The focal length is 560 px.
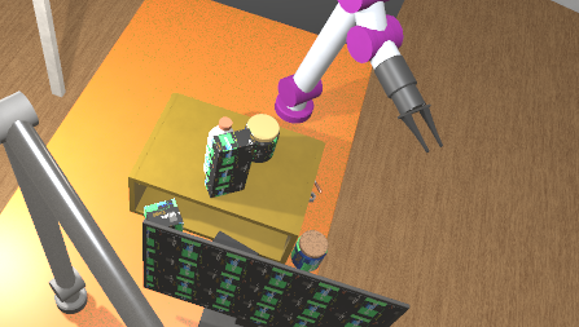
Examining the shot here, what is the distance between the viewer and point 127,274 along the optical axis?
0.761 metres

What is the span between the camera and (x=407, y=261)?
257.3 cm

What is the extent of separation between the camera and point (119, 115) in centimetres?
164.2

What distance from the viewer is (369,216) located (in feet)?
8.758

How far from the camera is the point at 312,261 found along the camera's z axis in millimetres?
1426

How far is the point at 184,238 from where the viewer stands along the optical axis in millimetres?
1039

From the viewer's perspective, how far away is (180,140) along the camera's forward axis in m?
1.428

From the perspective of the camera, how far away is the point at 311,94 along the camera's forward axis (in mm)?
1697

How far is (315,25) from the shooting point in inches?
78.44
